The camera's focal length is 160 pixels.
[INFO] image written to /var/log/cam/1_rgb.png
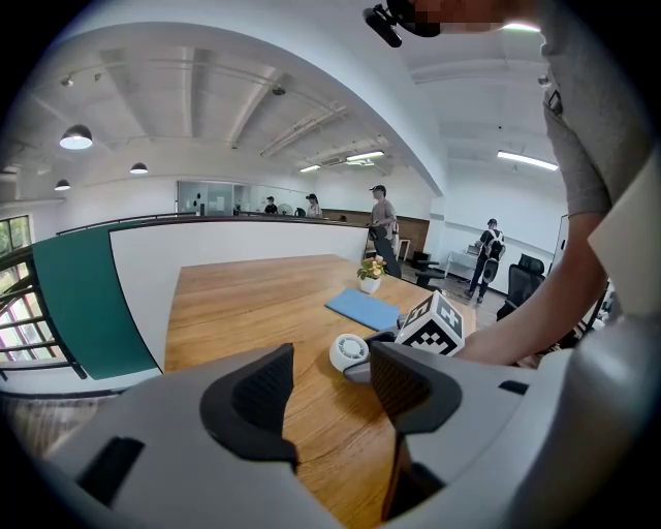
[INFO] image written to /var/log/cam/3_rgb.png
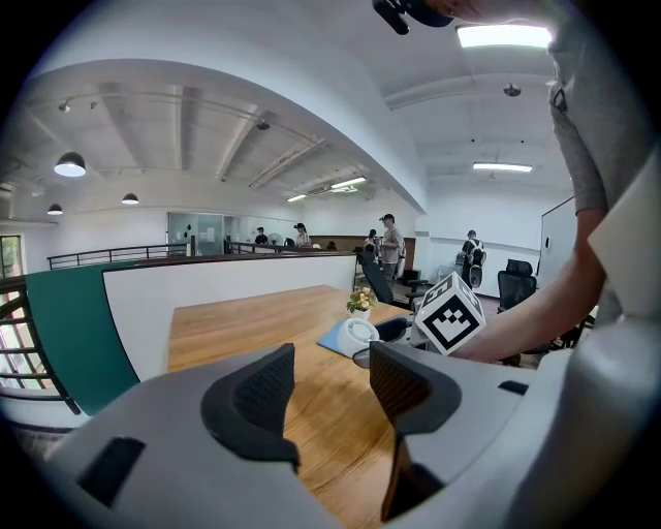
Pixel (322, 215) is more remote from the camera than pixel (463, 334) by 19.6 ft.
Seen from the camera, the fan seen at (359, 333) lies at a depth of 0.8 ft.
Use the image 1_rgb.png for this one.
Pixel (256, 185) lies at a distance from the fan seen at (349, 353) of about 22.9 ft.
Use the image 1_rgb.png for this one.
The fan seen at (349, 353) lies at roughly 0.8 ft from the camera.
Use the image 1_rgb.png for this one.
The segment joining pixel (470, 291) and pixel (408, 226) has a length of 8.5 ft.
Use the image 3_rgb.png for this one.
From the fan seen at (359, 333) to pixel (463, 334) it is 0.5 ft.
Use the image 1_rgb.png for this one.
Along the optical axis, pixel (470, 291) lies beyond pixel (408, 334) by 8.9 ft.
